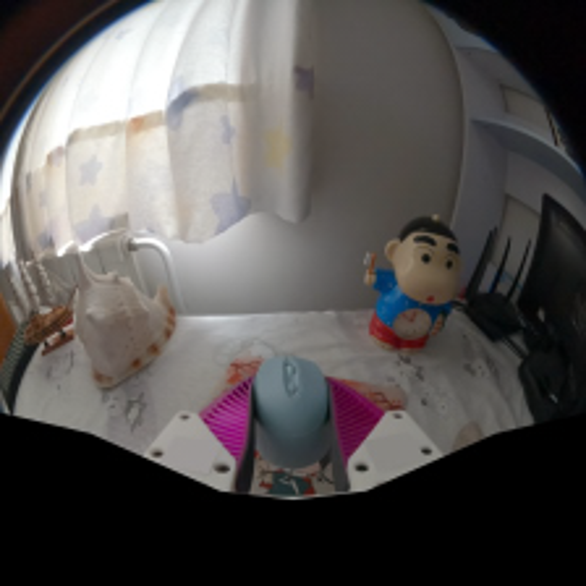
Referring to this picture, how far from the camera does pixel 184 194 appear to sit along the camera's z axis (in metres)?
0.36

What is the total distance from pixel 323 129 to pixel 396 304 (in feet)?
1.29

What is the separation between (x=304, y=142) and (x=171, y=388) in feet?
1.56

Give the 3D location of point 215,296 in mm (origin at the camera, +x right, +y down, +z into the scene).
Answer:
(-227, 14, 647)

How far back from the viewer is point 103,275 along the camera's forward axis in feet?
0.84

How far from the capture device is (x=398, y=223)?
21.88 inches

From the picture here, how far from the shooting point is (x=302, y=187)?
42.6 centimetres

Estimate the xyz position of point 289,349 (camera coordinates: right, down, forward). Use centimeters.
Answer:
(-0.7, 9.0, 35.5)

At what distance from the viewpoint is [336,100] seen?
362 millimetres

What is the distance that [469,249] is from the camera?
592mm

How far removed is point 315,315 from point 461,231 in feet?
1.82

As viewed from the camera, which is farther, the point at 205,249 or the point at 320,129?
the point at 205,249

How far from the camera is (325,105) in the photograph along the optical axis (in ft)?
1.21

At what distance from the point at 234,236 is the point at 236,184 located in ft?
0.47

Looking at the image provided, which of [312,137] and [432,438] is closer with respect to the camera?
[432,438]

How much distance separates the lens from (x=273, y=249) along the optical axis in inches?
22.70

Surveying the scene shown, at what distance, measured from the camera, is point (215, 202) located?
1.301 feet

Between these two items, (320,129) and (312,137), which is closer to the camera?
(312,137)

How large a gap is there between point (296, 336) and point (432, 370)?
245 mm

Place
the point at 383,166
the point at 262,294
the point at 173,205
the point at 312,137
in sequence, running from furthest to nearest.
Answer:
the point at 262,294
the point at 383,166
the point at 173,205
the point at 312,137

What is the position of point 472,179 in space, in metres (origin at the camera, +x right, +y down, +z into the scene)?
(0.535, -0.338, 0.452)

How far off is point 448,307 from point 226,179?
46.9 centimetres

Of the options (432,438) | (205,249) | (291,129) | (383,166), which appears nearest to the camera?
(432,438)
